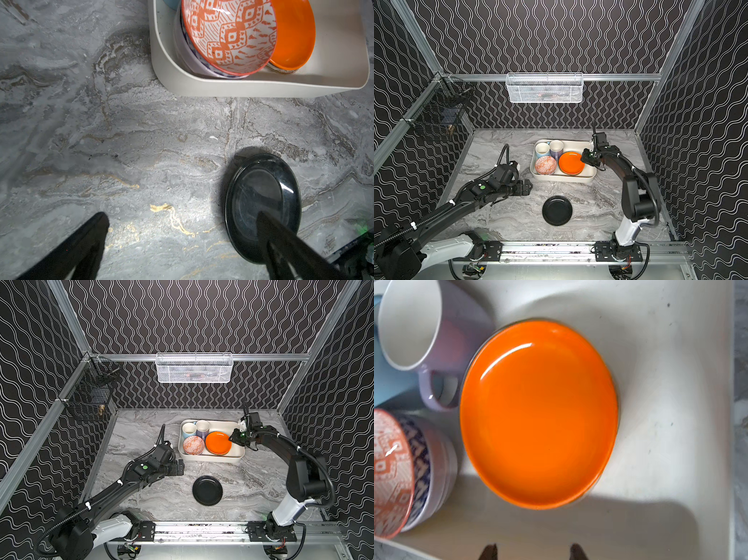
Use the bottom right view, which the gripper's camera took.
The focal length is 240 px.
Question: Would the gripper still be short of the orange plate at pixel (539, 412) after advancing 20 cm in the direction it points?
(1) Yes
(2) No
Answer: (2)

